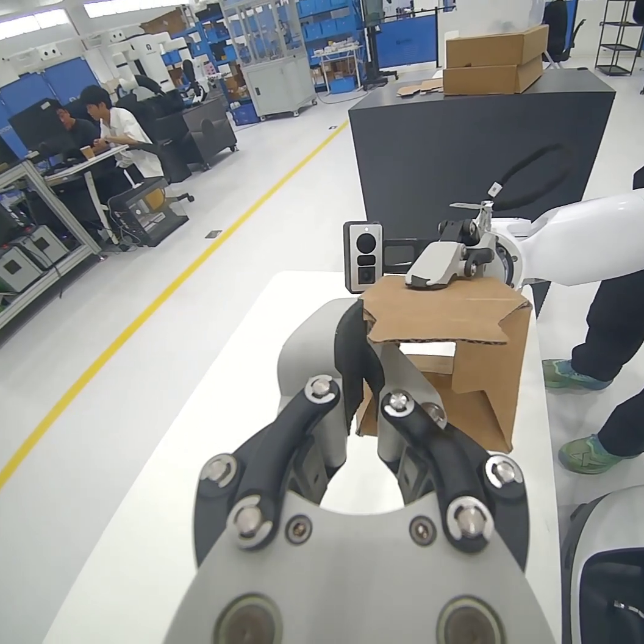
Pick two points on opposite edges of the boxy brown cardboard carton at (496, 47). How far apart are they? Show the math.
True size ≈ 7.1 cm
Edge pixels: (495, 35), (499, 65)
Size in pixels = sqrt((499 - 495)^2 + (65 - 35)^2) = 30 px
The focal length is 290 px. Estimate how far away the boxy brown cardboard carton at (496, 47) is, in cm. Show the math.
Distance = focal length * true size / size in pixels = 290 * 7.1 / 30 = 68.6 cm
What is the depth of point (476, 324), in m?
0.105
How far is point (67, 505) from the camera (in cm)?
107.3
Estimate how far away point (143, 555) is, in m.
0.369
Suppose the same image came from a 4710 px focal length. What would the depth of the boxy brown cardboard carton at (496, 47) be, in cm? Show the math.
Distance = focal length * true size / size in pixels = 4710 * 7.1 / 30 = 1114.7 cm
